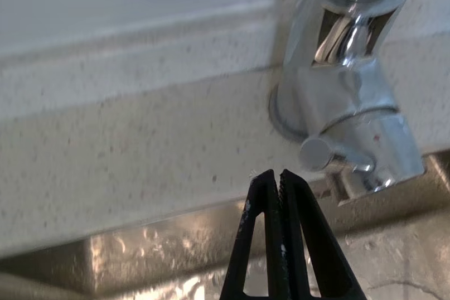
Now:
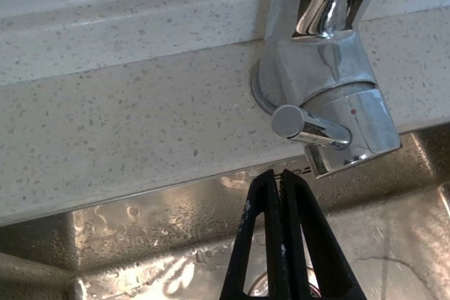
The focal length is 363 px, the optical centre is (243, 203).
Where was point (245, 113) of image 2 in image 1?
[263, 138]
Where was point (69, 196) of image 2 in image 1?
[89, 222]
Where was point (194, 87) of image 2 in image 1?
[213, 113]
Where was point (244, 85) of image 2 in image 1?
[262, 110]
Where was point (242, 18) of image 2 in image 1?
[260, 45]
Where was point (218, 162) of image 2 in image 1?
[236, 187]
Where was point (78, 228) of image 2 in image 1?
[95, 252]
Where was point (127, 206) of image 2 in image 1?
[145, 229]
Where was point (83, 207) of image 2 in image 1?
[102, 232]
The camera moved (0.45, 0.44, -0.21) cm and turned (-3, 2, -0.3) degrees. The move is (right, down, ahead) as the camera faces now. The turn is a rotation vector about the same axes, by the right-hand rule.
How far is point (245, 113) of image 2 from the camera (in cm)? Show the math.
In image 1: (263, 138)
Lens distortion: small
Without the rotation = (263, 138) rotated by (3, -2, 0.3) degrees = (251, 118)
Disparity in x = 251 - 245 = 6 px, too small to triangulate
Depth by eye ≈ 26.7 cm
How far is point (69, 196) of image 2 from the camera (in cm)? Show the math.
In image 1: (89, 222)
Lens distortion: small
Without the rotation = (89, 222) rotated by (3, -2, 0.3) degrees = (74, 202)
Disparity in y = 202 - 196 = 6 px, too small to triangulate
Depth by eye ≈ 24.2 cm
